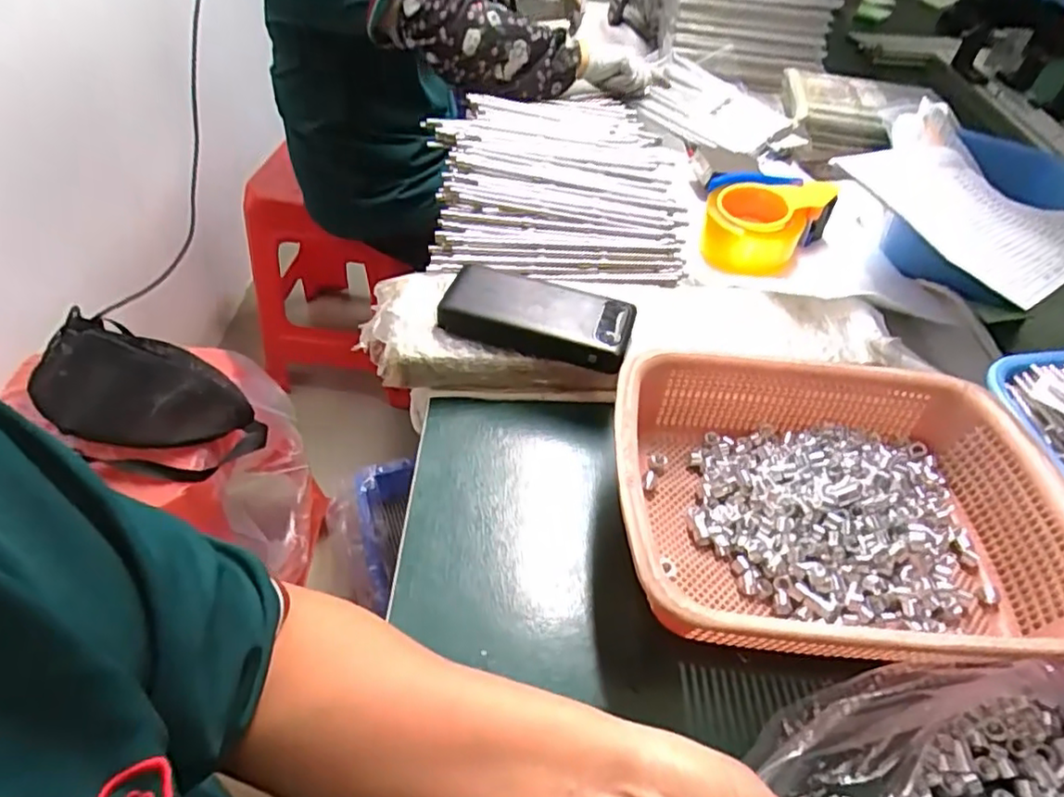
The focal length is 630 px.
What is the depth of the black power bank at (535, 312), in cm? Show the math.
Opposite edges: (442, 296), (628, 344)
True size ≈ 15.8 cm
Size in the image = √((628 - 442)² + (344 - 296)²) = 192 px
Depth = focal length · true size / size in the image = 630 · 15.8 / 192 = 51.8 cm
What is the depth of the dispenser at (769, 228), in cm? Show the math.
Opposite edges: (706, 198), (835, 198)
True size ≈ 14.1 cm
Size in the image = 835 - 706 = 129 px
Depth = focal length · true size / size in the image = 630 · 14.1 / 129 = 68.9 cm
